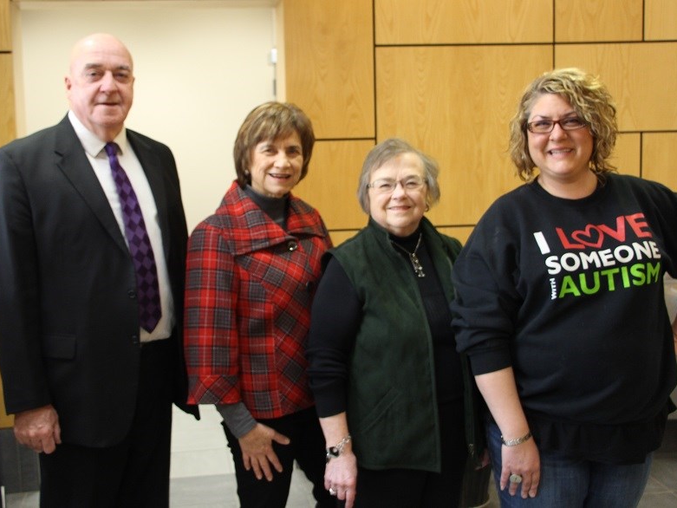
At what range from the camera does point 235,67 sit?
5.55m

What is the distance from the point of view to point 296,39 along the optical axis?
11.4ft

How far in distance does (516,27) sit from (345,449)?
259 cm

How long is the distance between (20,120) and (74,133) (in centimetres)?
170

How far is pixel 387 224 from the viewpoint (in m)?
1.94

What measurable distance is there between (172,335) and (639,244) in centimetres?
129

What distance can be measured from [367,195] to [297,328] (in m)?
0.42

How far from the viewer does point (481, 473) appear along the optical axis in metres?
3.07

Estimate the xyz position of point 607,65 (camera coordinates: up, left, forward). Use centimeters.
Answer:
(98, -139, 365)

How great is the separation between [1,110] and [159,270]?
5.99 ft

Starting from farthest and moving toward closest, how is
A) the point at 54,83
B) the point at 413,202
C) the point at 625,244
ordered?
the point at 54,83
the point at 413,202
the point at 625,244

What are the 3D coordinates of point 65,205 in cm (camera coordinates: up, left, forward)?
(13, 72, 187)

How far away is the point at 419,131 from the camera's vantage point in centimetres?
360

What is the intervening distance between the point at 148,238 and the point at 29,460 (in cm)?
205

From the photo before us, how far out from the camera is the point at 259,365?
195 cm

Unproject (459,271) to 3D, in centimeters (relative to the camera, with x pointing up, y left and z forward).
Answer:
(-4, -30, 172)

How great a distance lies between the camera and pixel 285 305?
1957 millimetres

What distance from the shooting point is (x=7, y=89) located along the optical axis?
3.33 meters

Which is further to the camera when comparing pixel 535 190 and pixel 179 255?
pixel 179 255

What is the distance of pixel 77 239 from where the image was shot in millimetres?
1869

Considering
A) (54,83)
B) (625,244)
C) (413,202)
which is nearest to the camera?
(625,244)

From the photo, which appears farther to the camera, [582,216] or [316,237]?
[316,237]

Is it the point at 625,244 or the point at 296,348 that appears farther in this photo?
the point at 296,348
